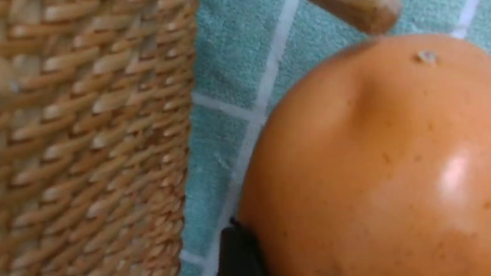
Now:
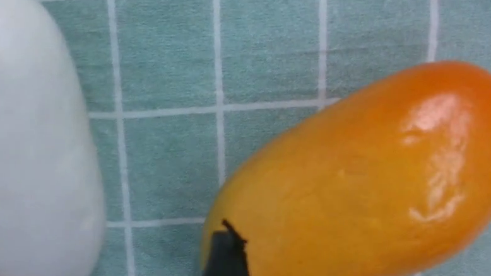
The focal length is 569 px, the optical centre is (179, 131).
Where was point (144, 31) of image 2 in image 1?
out of view
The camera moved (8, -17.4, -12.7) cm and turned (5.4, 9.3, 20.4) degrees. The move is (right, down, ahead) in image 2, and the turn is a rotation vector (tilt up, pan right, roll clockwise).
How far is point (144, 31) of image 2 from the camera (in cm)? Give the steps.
Same point in image 1: out of view, so can't triangulate
Depth ≈ 22.4 cm
